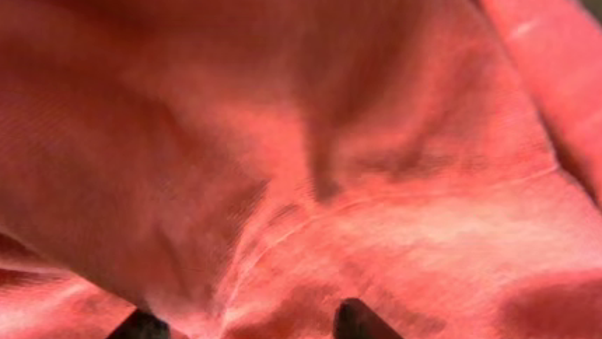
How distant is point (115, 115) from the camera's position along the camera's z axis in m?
0.085

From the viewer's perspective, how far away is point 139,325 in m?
0.076

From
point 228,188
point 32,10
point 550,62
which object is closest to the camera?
point 32,10

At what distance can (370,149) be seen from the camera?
0.105 metres

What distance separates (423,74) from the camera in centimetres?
9.9

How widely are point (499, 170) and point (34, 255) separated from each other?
102 millimetres

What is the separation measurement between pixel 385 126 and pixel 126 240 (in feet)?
0.198

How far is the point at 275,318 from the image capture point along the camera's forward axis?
0.120m

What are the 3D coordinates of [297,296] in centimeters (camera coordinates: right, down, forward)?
(-0.1, 3.3, 12.0)

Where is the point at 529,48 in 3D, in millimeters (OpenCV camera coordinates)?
(56, -30, 117)

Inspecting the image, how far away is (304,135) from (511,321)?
8.8 centimetres

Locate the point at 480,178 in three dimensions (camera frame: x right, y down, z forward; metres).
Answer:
(0.041, 0.002, 0.111)

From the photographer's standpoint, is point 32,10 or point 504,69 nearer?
point 32,10

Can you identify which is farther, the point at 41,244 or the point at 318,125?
the point at 318,125

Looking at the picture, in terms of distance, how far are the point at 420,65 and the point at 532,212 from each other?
0.163 feet

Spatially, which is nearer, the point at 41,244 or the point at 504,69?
the point at 41,244

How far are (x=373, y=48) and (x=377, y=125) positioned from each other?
1.7 centimetres

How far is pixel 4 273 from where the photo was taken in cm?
8.9

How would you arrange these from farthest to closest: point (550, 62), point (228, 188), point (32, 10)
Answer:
point (550, 62) → point (228, 188) → point (32, 10)

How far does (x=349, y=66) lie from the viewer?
0.318 ft

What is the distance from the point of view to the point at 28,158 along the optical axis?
0.252ft

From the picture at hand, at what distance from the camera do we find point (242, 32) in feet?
0.294

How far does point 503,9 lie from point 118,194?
0.096 metres
